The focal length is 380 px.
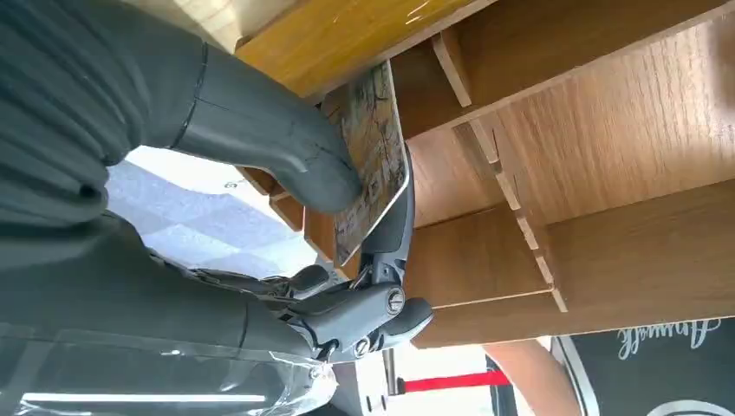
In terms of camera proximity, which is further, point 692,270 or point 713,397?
point 713,397

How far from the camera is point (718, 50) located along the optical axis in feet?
0.485

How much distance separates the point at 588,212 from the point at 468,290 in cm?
8.2

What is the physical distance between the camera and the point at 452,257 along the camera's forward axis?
215 millimetres

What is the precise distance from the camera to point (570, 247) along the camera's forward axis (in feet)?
0.687

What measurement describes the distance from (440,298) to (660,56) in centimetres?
14.8

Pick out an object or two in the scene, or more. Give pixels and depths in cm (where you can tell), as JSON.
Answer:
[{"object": "card", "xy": [374, 147]}, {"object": "wooden divider tray", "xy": [607, 173], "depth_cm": 19.1}]

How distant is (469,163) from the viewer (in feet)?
0.656

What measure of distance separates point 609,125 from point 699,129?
38 millimetres

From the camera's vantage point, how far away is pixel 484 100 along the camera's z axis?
0.132 metres

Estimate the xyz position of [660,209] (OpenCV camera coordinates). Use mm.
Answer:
(154, -1, 195)

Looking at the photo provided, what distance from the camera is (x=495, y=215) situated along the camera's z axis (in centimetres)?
21.4

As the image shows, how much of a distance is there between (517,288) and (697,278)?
0.082 metres

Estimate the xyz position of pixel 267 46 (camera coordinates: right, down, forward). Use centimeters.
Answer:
(-4.5, -7.3, 16.5)

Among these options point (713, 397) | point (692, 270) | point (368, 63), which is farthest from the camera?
point (713, 397)

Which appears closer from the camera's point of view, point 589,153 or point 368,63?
point 368,63

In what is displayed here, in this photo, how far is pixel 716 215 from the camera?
18.2cm

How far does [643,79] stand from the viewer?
6.26 inches
